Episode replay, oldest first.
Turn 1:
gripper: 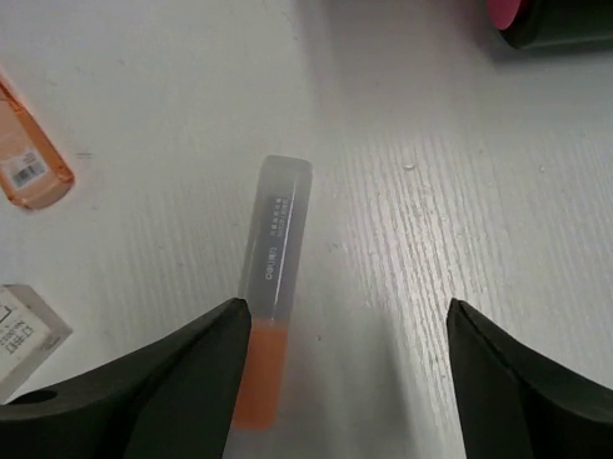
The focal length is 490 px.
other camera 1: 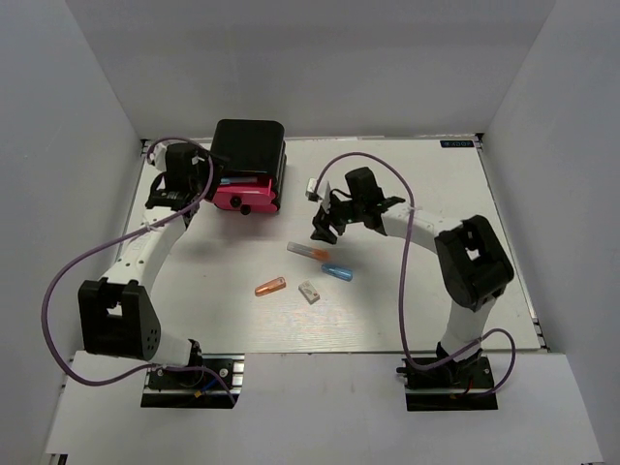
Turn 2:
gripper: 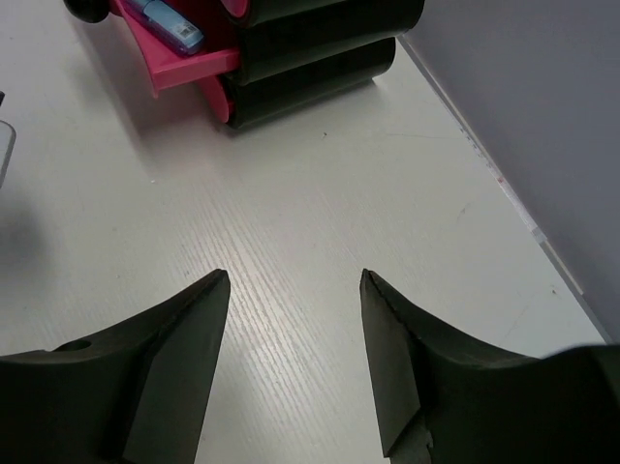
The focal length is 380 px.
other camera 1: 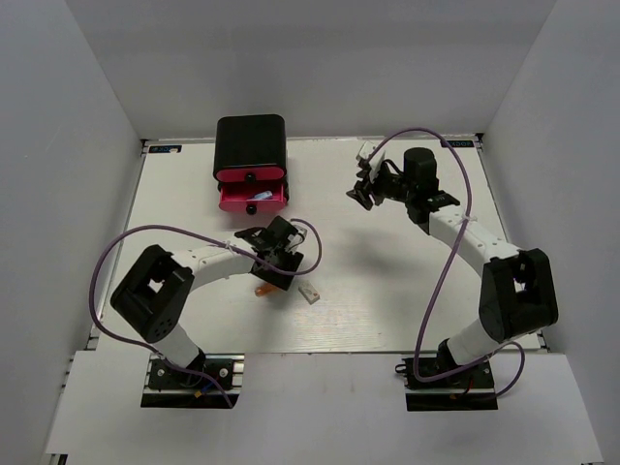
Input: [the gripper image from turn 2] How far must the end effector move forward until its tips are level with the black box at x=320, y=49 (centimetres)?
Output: 24.3 centimeters
